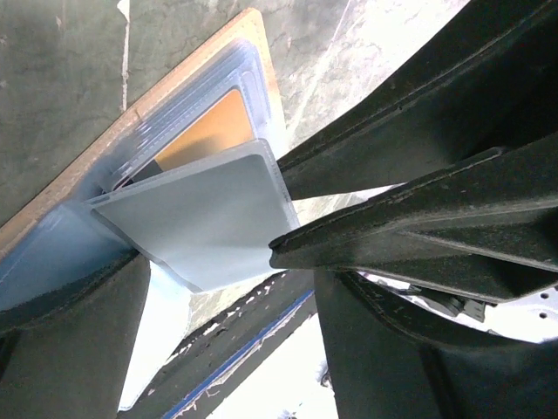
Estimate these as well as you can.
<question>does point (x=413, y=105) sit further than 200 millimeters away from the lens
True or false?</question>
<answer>False</answer>
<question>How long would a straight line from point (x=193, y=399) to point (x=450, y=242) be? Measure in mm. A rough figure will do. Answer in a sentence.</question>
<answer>I'd say 225 millimeters.</answer>
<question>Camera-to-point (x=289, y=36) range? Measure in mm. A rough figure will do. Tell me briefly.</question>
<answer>Looks like 164 millimeters.</answer>
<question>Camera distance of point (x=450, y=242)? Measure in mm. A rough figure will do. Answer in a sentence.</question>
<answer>The depth is 106 millimeters.</answer>
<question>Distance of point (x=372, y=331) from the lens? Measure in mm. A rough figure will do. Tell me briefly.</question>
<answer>Somewhere near 83 millimeters.</answer>
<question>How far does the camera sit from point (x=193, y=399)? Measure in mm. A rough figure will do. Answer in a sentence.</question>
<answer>Point (x=193, y=399) sits about 260 millimeters away.</answer>
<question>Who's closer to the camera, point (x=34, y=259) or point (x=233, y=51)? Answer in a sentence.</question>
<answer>That's point (x=34, y=259).</answer>
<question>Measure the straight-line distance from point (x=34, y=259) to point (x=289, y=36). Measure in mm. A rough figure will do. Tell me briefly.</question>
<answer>Estimated: 132 millimeters.</answer>
